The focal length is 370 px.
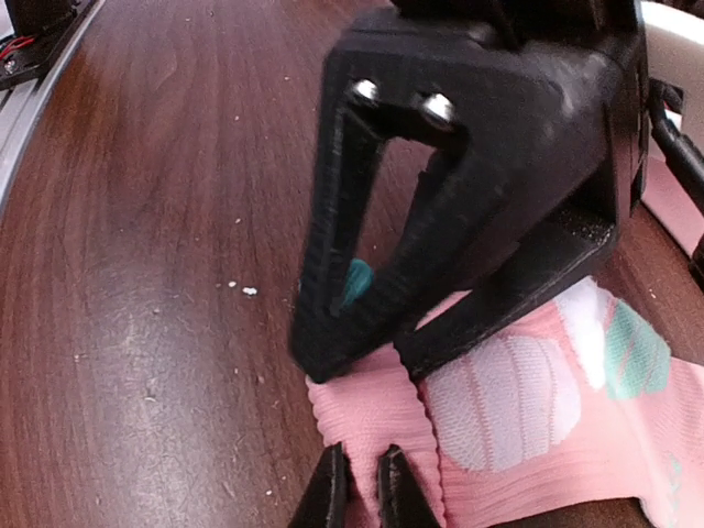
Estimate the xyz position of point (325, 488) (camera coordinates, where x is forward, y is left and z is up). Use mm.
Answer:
(69, 7, -48)

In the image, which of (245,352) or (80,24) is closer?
(245,352)

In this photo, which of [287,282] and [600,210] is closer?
[600,210]

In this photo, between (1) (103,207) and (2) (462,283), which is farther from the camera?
(1) (103,207)

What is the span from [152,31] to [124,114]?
0.127 metres

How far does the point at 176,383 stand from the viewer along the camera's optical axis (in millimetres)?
106

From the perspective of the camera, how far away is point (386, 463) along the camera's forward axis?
7.9 cm

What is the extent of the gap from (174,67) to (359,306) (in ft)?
0.730

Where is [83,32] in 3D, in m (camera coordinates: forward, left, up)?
(0.233, 0.253, 0.211)

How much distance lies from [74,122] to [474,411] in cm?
24.7

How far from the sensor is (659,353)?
0.393ft

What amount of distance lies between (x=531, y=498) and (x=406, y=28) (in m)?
0.134

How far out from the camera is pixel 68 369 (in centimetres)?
10.0

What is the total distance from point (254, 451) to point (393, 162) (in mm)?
138

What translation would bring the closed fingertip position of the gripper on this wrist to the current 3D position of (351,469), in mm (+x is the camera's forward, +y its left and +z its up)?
(-12, 3, 5)

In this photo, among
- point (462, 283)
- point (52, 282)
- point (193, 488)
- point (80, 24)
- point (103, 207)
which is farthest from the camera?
point (80, 24)

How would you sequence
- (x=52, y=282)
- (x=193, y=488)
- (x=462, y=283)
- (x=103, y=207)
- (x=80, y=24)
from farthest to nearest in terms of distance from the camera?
1. (x=80, y=24)
2. (x=103, y=207)
3. (x=52, y=282)
4. (x=193, y=488)
5. (x=462, y=283)

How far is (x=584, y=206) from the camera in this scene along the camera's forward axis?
80 millimetres

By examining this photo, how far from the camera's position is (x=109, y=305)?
4.55 inches

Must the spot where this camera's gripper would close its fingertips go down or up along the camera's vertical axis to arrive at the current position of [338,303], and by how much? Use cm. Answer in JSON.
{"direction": "up", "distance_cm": 4.5}

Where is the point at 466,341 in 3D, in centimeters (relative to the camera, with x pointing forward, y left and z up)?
(9.1, -2.8, -2.0)

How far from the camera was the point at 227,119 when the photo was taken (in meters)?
0.178

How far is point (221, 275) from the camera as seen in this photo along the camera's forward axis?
0.425ft

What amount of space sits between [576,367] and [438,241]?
97mm

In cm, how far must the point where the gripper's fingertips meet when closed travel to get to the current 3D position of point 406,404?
2.0

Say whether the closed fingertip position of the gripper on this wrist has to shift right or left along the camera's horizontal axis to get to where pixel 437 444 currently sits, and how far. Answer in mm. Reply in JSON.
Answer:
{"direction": "right", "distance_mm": 21}

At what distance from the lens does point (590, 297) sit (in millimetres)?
126
